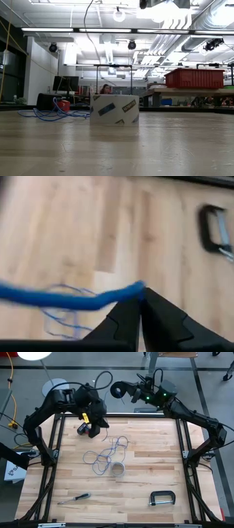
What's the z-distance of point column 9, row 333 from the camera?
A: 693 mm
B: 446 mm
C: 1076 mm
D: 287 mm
B
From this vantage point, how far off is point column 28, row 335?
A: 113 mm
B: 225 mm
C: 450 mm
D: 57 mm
C
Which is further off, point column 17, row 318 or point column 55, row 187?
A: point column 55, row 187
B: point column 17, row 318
A
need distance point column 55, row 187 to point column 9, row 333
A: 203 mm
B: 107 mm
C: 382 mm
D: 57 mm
C
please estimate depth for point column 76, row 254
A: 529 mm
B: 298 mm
A
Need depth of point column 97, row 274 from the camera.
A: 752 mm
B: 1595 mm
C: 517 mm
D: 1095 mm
C
